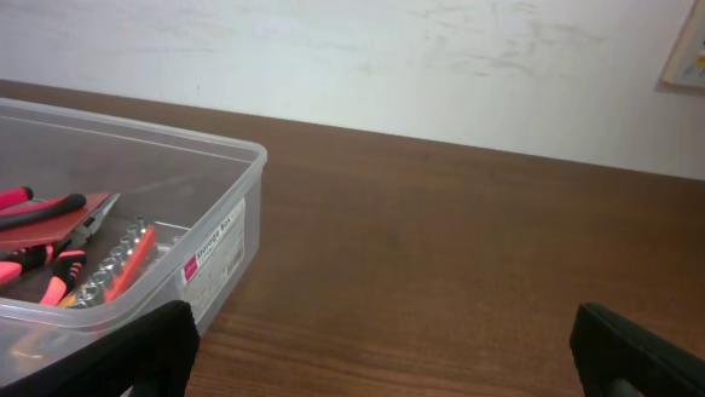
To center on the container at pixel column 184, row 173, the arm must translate left.
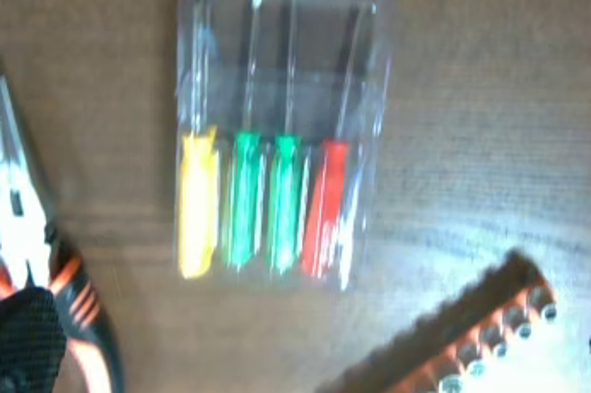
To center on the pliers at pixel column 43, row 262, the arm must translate left.
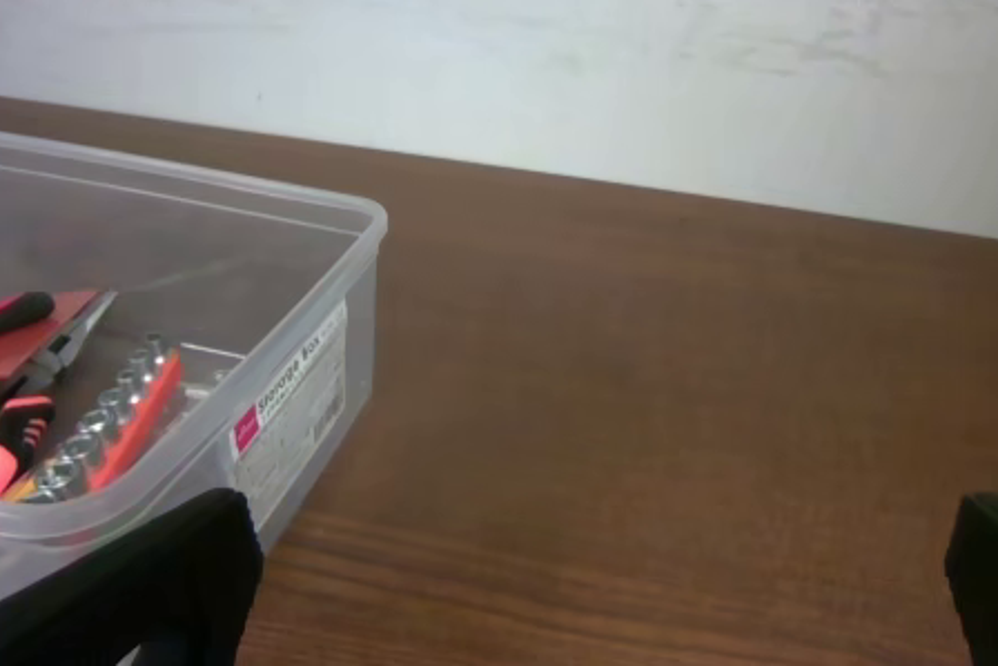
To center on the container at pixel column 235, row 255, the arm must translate left.
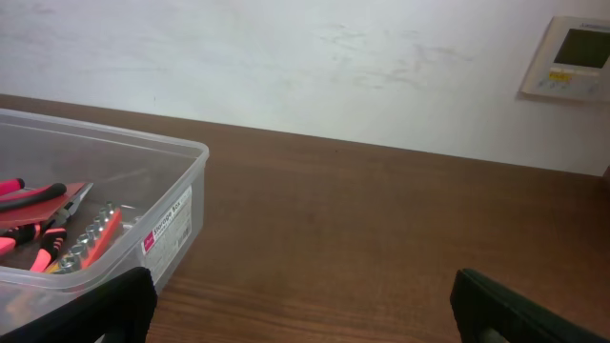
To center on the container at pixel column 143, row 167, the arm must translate left.
